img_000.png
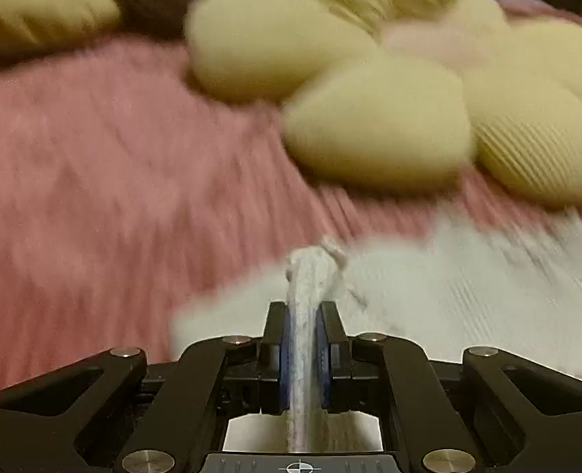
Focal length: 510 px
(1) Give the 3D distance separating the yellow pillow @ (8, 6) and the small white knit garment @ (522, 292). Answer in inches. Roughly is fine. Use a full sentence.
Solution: The straight-line distance between the yellow pillow @ (8, 6) and the small white knit garment @ (522, 292) is 23 in.
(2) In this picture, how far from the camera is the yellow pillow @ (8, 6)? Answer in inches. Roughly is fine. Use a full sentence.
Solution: The yellow pillow @ (8, 6) lies at roughly 19 in from the camera.
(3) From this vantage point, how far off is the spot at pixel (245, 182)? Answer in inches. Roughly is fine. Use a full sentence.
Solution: From the viewpoint of this photo, the spot at pixel (245, 182) is 15 in away.
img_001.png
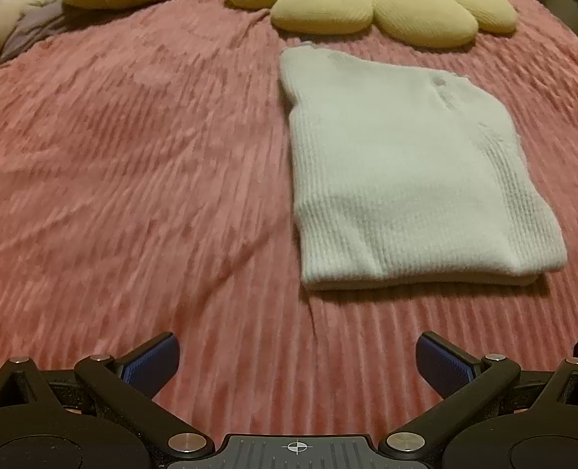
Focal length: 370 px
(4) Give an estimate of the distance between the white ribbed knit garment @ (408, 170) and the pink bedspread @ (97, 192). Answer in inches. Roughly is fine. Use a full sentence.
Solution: The pink bedspread @ (97, 192) lies at a distance from the white ribbed knit garment @ (408, 170) of about 12 in.
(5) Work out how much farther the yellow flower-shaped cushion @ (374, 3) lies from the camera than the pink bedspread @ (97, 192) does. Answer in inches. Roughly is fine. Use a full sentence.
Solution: From the camera, the yellow flower-shaped cushion @ (374, 3) is more distant than the pink bedspread @ (97, 192) by 5 in.
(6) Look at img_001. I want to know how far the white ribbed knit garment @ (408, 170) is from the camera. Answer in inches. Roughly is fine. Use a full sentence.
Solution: The depth of the white ribbed knit garment @ (408, 170) is 10 in.
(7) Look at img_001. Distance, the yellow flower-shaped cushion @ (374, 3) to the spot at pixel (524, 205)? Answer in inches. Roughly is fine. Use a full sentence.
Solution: The Euclidean distance from the yellow flower-shaped cushion @ (374, 3) to the spot at pixel (524, 205) measures 16 in.
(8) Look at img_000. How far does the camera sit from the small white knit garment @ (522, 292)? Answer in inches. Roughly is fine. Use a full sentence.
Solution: The z-distance from the camera to the small white knit garment @ (522, 292) is 12 in.
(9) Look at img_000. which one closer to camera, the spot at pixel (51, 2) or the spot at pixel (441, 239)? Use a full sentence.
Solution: Between the spot at pixel (51, 2) and the spot at pixel (441, 239), the one more in the foreground is the spot at pixel (441, 239).
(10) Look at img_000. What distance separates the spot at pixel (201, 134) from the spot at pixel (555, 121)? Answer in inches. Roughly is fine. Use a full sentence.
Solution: The real-world distance between the spot at pixel (201, 134) and the spot at pixel (555, 121) is approximately 12 in.
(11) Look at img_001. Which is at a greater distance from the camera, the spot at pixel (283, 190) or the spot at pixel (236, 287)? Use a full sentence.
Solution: Comparing the spot at pixel (236, 287) and the spot at pixel (283, 190), the more distant object is the spot at pixel (283, 190).
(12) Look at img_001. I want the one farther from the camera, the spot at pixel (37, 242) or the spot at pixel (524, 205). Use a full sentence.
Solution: Of the spot at pixel (37, 242) and the spot at pixel (524, 205), the one with the larger depth is the spot at pixel (37, 242).
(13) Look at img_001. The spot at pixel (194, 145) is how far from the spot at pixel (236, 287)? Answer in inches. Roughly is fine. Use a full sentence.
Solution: The actual distance between the spot at pixel (236, 287) and the spot at pixel (194, 145) is close to 7 in.
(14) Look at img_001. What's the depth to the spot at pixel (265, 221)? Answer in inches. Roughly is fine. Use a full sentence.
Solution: The camera sees the spot at pixel (265, 221) at a depth of 12 in.
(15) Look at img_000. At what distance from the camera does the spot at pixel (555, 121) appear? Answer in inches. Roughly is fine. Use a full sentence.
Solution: Relative to the camera, the spot at pixel (555, 121) sits at a depth of 15 in.
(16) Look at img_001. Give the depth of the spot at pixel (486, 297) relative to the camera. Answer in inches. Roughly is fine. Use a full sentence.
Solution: The spot at pixel (486, 297) appears at a camera distance of 10 in.
